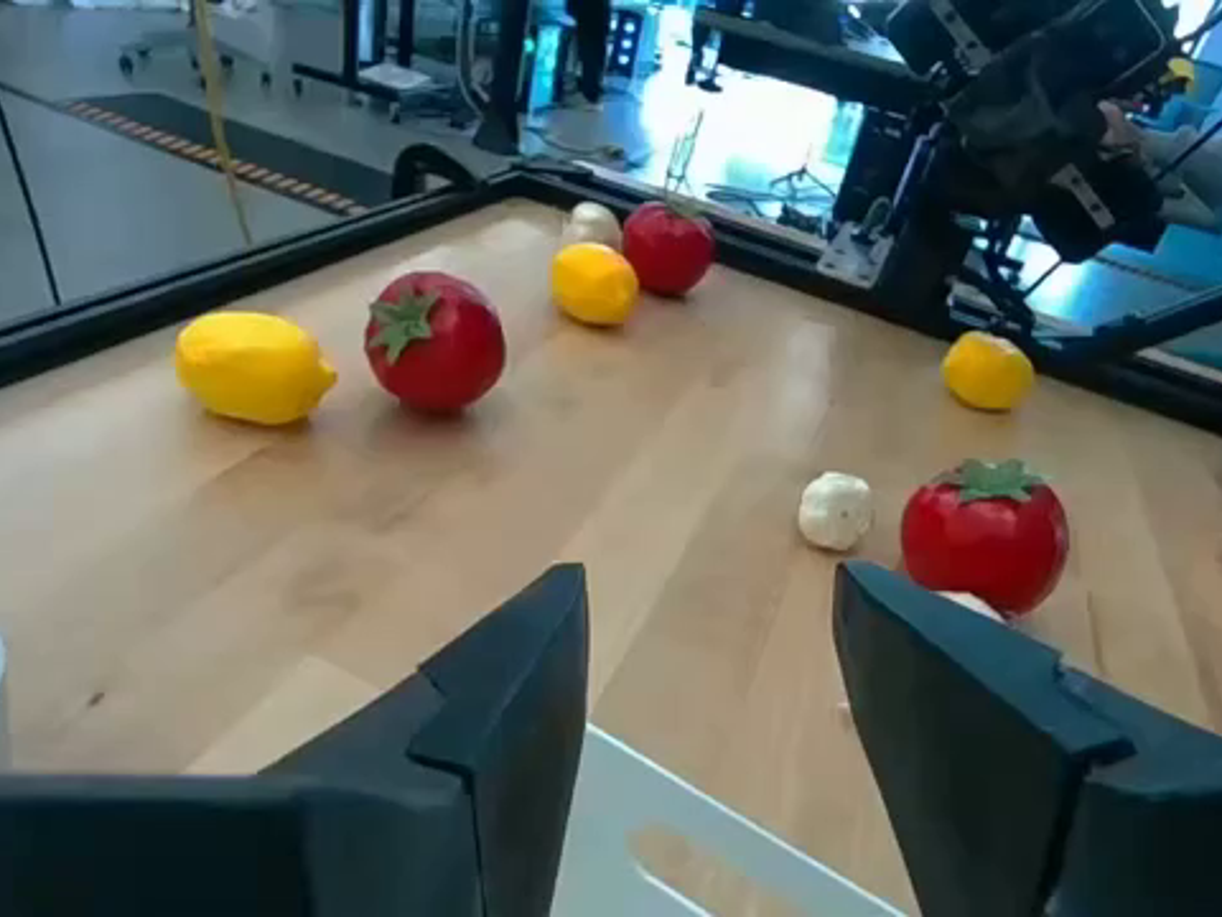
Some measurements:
the toy tomato at (983, 520) observed depth - 13.6 inches
the red round fruit at (434, 334) width across - 2.6 inches
the toy tomato at (983, 520)–the yellow lemon at (253, 370) distance - 12.6 inches
camera-to-yellow lemon at (253, 370) distance - 14.1 inches
